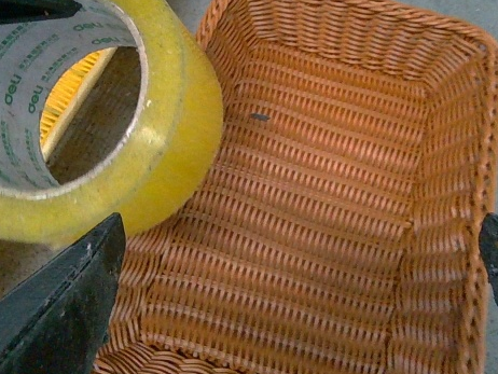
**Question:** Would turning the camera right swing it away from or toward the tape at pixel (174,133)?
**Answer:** away from

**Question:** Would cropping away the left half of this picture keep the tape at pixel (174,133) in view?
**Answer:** no

